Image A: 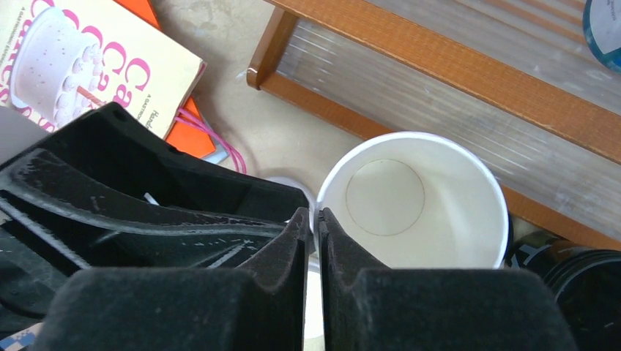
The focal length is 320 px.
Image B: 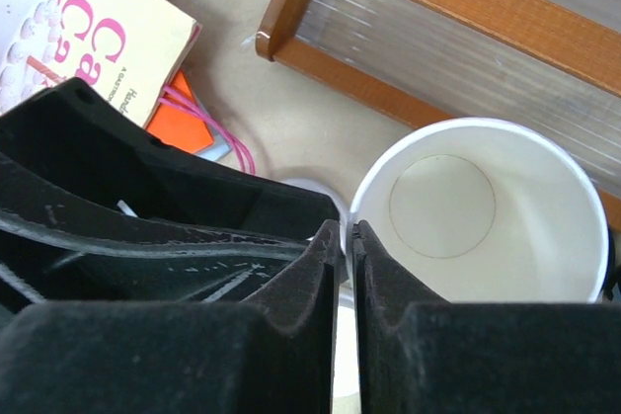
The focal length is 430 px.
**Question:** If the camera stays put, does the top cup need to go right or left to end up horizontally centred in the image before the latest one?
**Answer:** left

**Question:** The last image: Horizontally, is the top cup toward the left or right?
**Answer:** right

